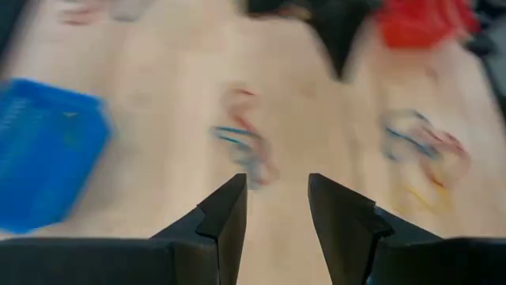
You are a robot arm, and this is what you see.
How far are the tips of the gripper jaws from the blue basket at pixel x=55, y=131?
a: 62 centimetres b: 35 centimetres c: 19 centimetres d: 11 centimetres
b
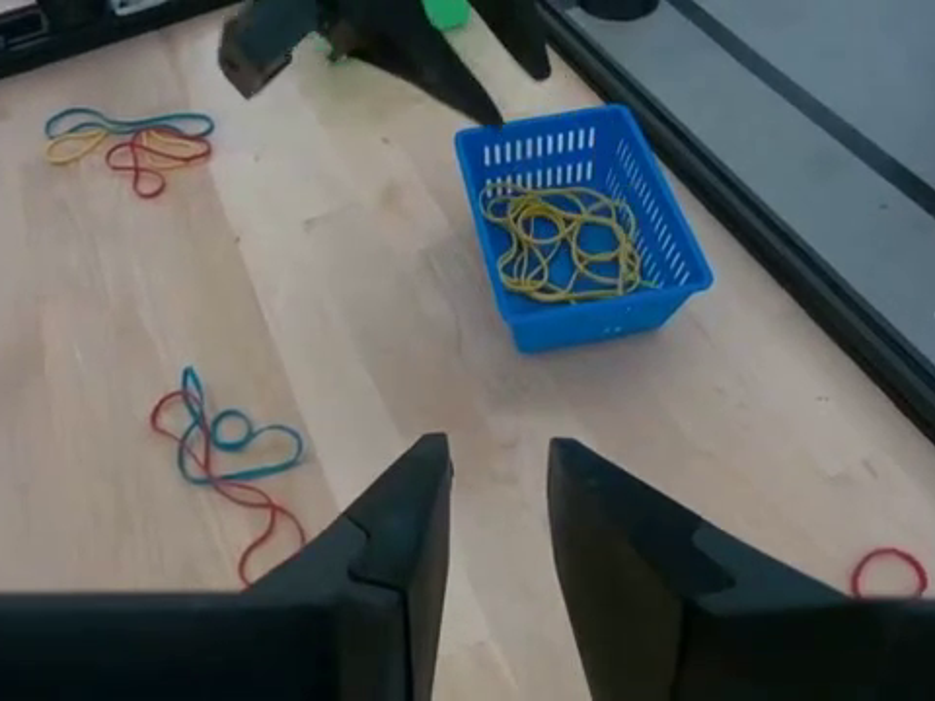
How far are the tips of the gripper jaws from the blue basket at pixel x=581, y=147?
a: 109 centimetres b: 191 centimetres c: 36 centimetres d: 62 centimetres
c
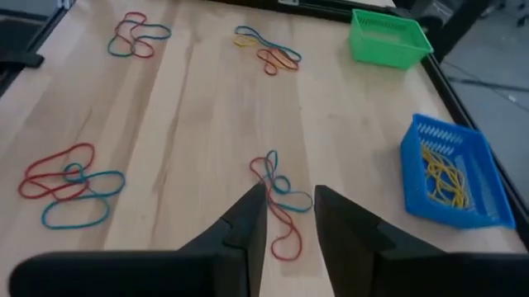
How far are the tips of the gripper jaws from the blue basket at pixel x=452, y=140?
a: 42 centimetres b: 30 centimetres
a
